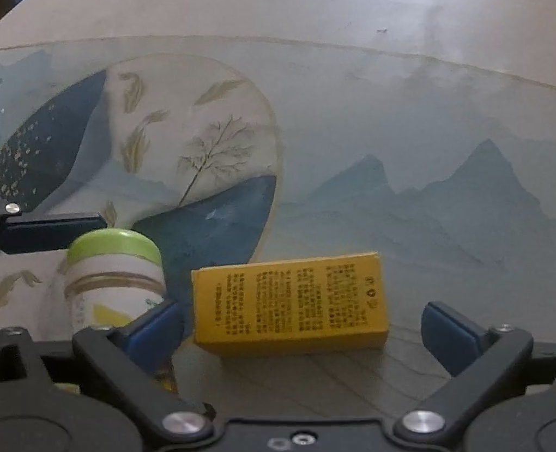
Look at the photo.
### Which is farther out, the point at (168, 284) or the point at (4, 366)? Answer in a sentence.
The point at (168, 284) is farther.

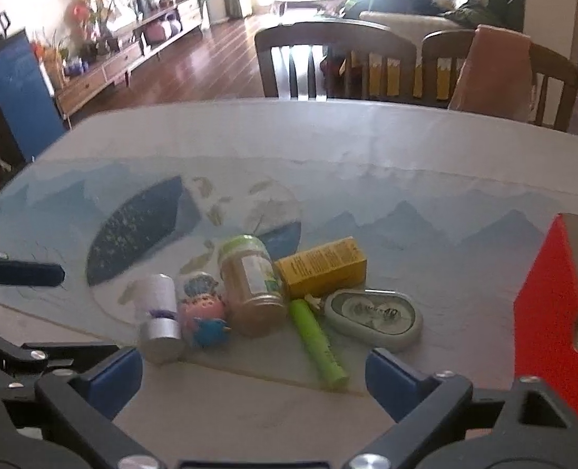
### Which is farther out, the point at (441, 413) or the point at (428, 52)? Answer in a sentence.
The point at (428, 52) is farther.

